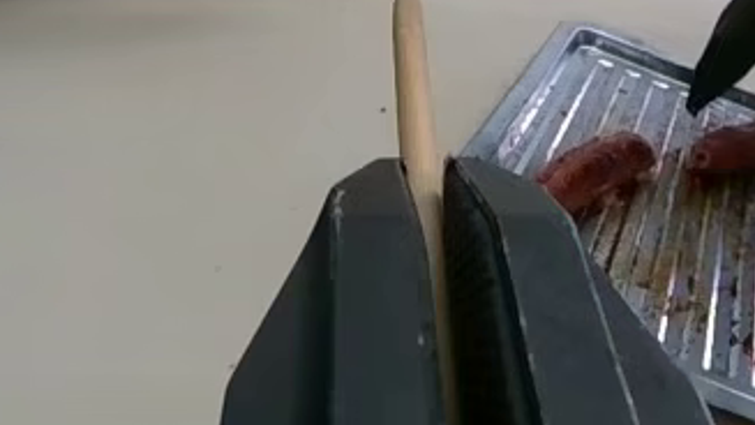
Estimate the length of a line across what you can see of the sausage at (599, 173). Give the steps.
Physical size ≈ 2.0 cm
Endpoints: (586, 144), (610, 196)
Apparent size = √((610 - 586)² + (196 - 144)²) = 57 px
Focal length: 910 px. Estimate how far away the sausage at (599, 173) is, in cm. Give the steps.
Distance = focal length · physical size / apparent size = 910 · 2.0 / 57 = 31.9 cm
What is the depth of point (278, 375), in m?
0.067
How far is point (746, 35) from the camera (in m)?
0.356
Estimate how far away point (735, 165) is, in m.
0.338
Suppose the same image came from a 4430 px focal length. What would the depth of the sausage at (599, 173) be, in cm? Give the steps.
Distance = focal length · physical size / apparent size = 4430 · 2.0 / 57 = 155.4 cm
